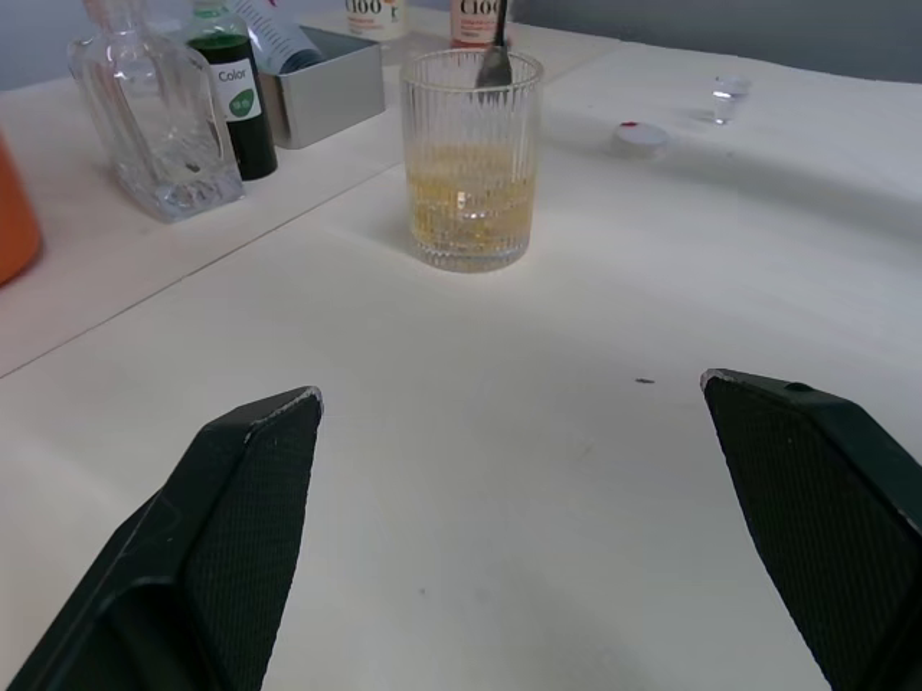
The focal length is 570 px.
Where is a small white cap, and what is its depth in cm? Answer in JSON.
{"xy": [638, 140], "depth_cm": 41.1}
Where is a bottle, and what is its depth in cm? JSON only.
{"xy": [146, 85], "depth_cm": 30.5}
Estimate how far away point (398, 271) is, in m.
0.310
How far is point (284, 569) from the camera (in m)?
0.078
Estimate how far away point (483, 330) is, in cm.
27.1
